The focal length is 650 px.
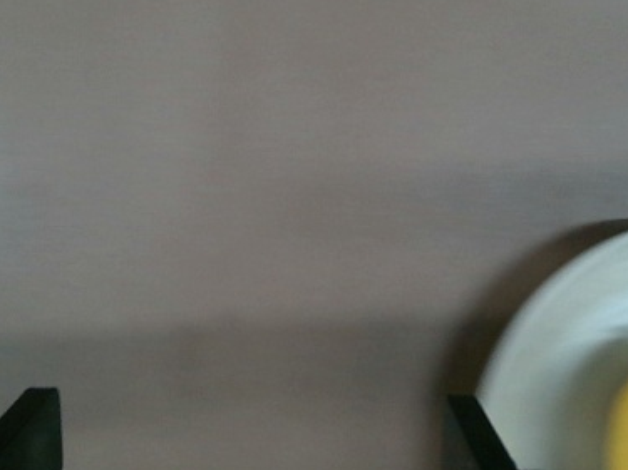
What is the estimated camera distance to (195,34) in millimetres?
266

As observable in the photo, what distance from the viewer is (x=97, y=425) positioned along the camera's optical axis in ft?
0.892

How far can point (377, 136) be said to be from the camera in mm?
277

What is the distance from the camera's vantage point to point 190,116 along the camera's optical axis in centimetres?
26.8

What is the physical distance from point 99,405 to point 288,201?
0.115 metres

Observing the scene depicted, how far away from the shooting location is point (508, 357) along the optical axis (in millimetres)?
260

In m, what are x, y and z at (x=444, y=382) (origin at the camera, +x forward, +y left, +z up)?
(0.287, -0.056, -0.063)

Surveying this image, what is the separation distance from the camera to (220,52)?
26.7 centimetres

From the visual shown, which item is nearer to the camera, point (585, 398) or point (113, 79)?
point (113, 79)

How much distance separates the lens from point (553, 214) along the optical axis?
0.287 meters

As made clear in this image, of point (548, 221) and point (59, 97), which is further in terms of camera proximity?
point (548, 221)

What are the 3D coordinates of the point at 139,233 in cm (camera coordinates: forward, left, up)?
(26.9, 7.3, 0.1)

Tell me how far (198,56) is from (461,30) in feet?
0.375

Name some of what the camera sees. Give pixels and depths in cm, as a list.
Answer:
- pale plate [556, 323]: 27.3 cm

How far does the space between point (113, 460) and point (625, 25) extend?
0.291 metres

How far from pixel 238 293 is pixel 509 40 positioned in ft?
0.527

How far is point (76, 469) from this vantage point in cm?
27.2
